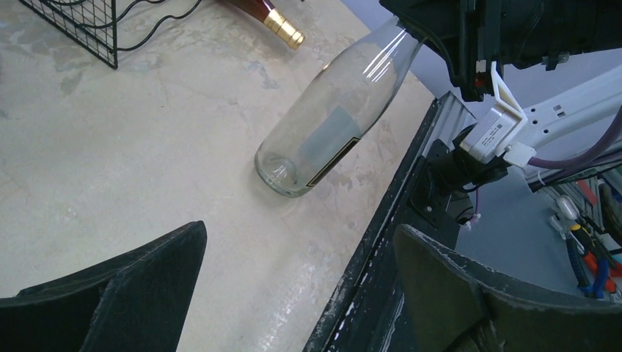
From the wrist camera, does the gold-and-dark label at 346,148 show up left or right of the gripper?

right

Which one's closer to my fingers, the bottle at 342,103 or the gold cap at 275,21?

the bottle

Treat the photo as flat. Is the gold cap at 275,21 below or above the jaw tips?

above

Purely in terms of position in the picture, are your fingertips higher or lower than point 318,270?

higher

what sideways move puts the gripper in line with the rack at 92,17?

26.1 cm to the left

